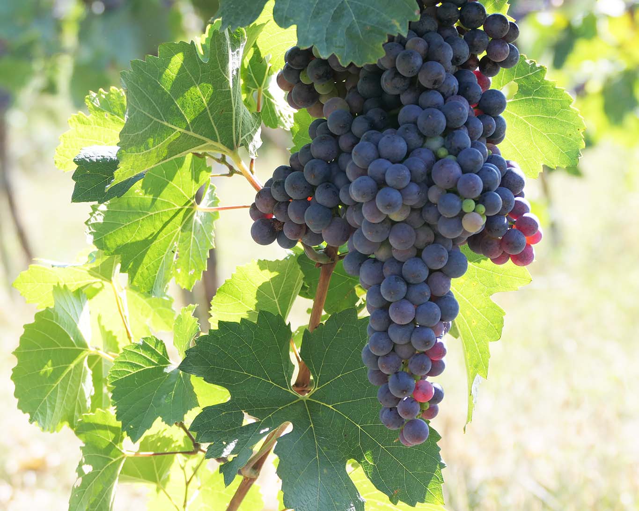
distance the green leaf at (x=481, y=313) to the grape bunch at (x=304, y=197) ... 117 millimeters
